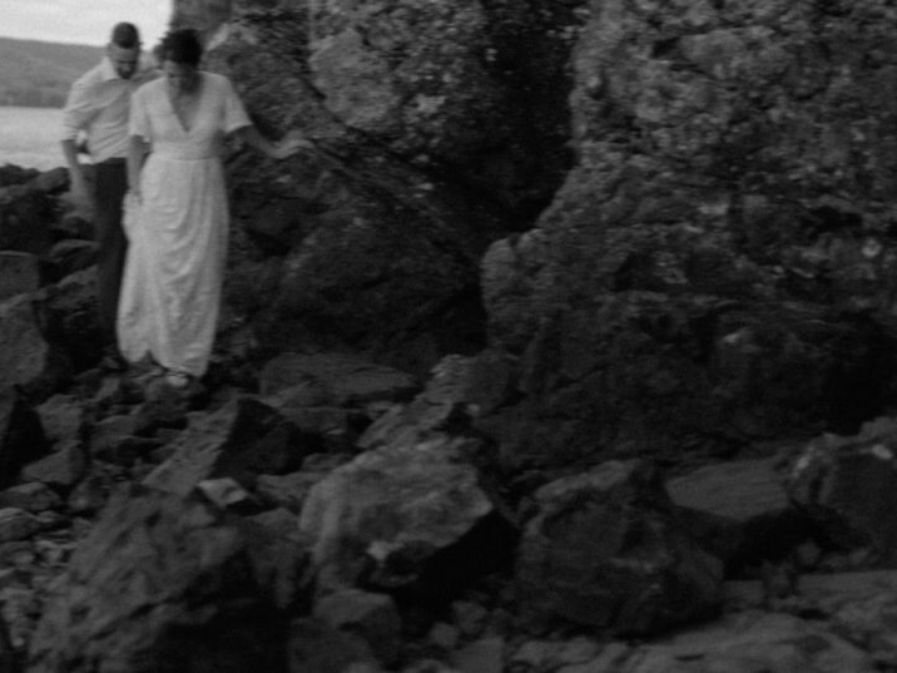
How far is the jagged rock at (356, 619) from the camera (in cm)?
701.6
